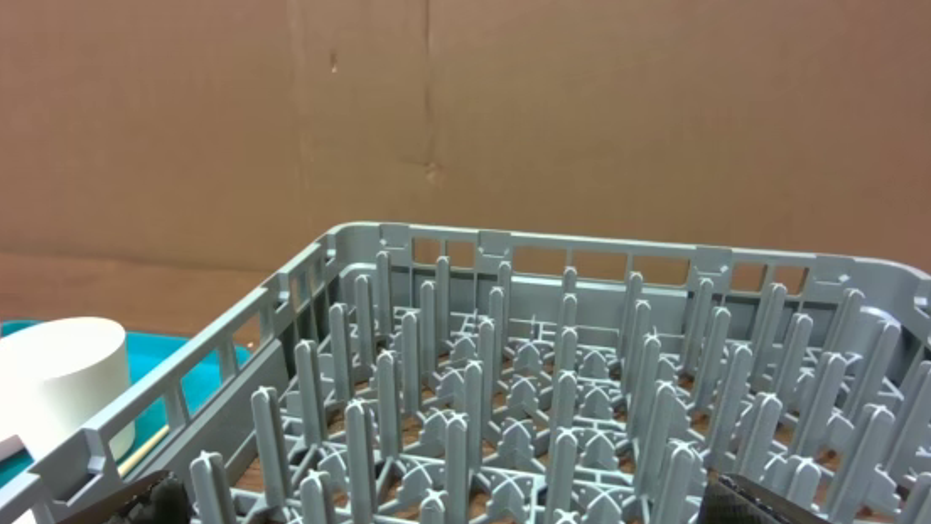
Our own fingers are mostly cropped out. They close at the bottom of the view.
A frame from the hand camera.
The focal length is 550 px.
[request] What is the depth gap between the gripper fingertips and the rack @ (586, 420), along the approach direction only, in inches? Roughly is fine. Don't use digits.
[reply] ten inches
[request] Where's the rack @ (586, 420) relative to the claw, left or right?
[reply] right
